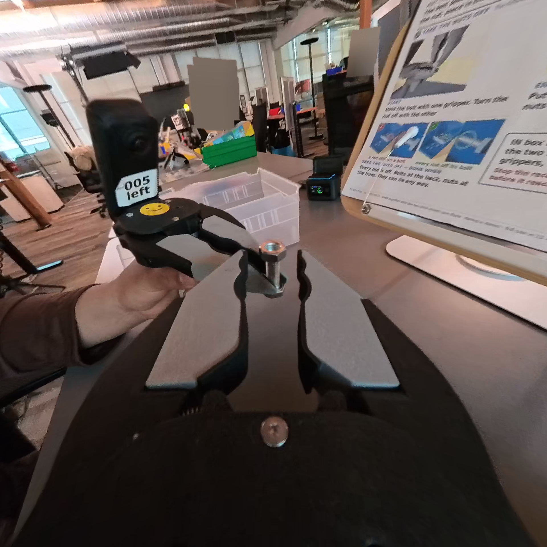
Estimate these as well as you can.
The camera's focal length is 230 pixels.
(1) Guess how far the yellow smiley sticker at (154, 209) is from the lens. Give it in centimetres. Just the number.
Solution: 21.5
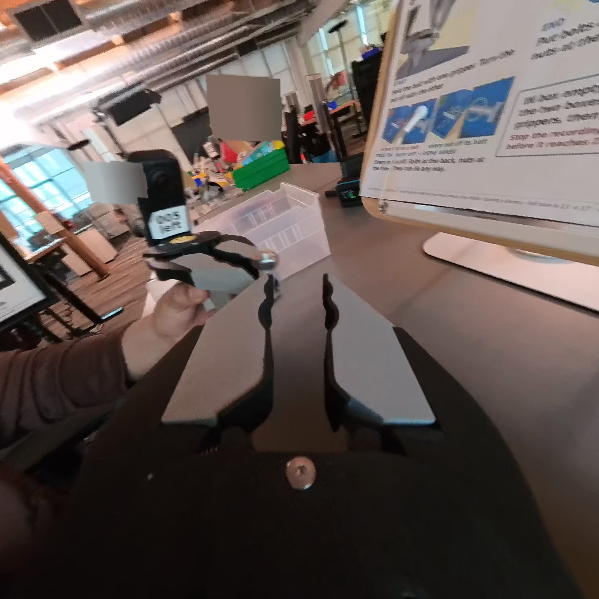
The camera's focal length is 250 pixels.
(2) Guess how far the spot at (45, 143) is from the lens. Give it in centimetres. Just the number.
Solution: 478.6
